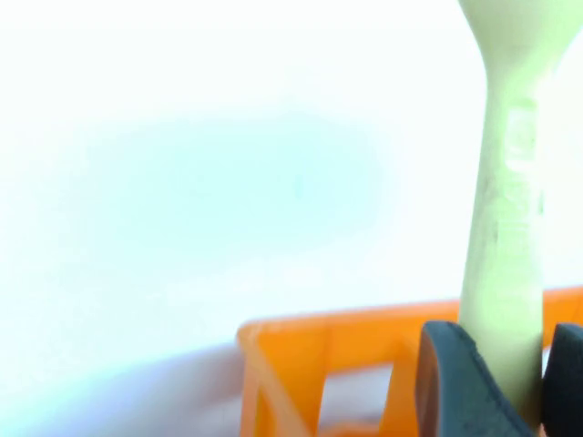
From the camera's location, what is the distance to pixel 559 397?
0.105 meters

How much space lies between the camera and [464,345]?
0.320ft

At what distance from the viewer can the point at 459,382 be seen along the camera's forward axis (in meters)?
0.085

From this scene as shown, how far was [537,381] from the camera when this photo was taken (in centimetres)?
11.3

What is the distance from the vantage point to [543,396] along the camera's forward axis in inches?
4.39

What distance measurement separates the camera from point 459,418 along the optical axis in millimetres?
75
